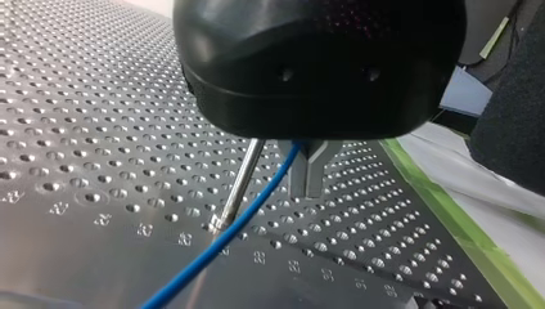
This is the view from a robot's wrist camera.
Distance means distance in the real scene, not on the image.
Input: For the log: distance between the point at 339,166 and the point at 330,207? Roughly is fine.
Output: Somewhere around 0.09 m.
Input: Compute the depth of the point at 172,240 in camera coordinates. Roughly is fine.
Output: I'd estimate 0.19 m.
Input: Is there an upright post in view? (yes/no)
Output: Yes
